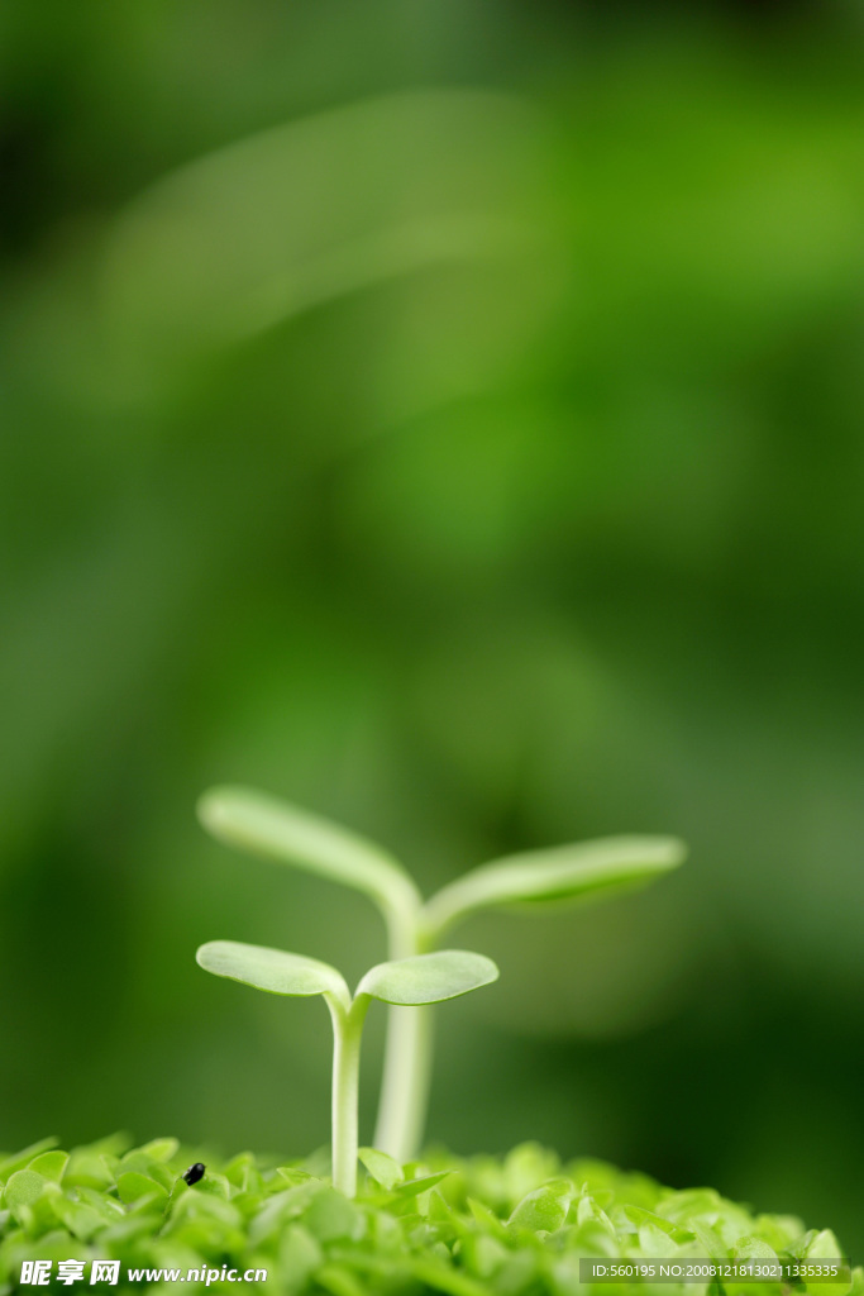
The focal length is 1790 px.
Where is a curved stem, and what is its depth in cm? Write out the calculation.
Position in the image: (406, 1056)
Endpoints: (400, 1165), (414, 913)
Apparent span = sqrt((414 - 400)^2 + (1165 - 913)^2) = 252 px
Physical span ≈ 2.6 cm
Distance from the camera = focal length * physical span / apparent span = 1790 * 2.6 / 252 = 18.5 cm
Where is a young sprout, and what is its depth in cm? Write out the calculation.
Position in the image: (432, 915)
Endpoints: (203, 822), (677, 865)
Apparent span = sqrt((677 - 203)^2 + (865 - 822)^2) = 476 px
Physical span ≈ 4.7 cm
Distance from the camera = focal length * physical span / apparent span = 1790 * 4.7 / 476 = 17.7 cm
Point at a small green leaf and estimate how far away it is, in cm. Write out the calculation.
Position in the image: (557, 876)
Endpoints: (428, 905), (685, 848)
Apparent span = sqrt((685 - 428)^2 + (905 - 848)^2) = 263 px
Physical span ≈ 2.6 cm
Distance from the camera = focal length * physical span / apparent span = 1790 * 2.6 / 263 = 17.7 cm
